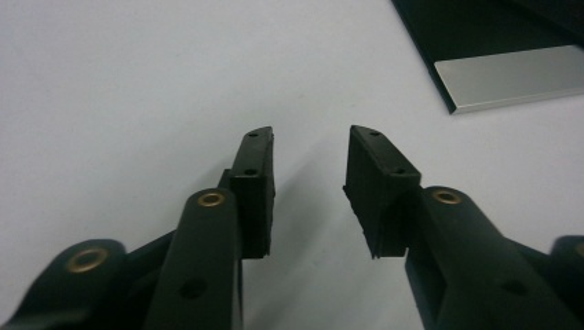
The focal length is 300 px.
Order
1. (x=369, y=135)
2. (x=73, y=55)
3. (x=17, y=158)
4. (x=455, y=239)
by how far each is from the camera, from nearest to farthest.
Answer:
(x=455, y=239) < (x=369, y=135) < (x=17, y=158) < (x=73, y=55)

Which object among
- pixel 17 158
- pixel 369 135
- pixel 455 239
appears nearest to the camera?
pixel 455 239

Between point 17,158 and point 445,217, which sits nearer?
point 445,217

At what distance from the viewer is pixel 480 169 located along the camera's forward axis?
0.446 feet

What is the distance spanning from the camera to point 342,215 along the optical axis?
0.397 ft

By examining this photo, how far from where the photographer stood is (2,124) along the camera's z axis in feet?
0.40

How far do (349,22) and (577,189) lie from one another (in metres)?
0.14

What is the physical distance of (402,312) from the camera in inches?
4.23

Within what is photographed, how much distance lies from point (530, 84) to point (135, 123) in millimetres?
201

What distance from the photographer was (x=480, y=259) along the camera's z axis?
55mm

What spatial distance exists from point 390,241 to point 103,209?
102 millimetres

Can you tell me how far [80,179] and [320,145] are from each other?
0.321 ft

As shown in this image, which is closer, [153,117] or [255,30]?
[153,117]

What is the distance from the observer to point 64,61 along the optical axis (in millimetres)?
138

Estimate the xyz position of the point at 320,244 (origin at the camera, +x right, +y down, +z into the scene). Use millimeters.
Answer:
(11, 30, 115)

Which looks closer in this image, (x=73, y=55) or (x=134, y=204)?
(x=134, y=204)

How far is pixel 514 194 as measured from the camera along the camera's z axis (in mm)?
132

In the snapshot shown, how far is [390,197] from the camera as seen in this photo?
7.8 cm

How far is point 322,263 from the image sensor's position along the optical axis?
0.368 feet

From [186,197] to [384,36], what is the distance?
0.446ft

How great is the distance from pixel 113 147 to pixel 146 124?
16 millimetres

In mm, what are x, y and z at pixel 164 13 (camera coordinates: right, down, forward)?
(-68, -82, 159)

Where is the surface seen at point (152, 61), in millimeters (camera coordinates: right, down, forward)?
(-68, -51, 145)
